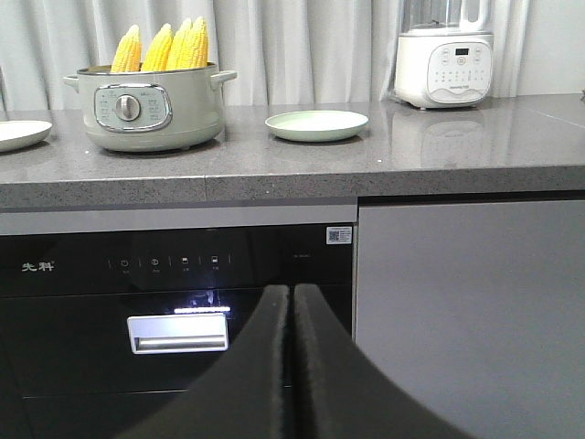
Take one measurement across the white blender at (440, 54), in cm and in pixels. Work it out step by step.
Actual size: about 22.1 cm
Edge pixels: (397, 54), (492, 54)
Apparent size = 492 - 397 = 95 px
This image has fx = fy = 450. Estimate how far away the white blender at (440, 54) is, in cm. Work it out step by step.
Distance from the camera = focal length * actual size / apparent size = 450 * 22.1 / 95 = 104.7 cm
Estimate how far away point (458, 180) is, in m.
0.67
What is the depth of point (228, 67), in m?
1.23
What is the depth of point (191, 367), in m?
0.81
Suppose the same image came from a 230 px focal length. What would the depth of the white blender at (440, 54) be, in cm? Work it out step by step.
Distance from the camera = focal length * actual size / apparent size = 230 * 22.1 / 95 = 53.5 cm
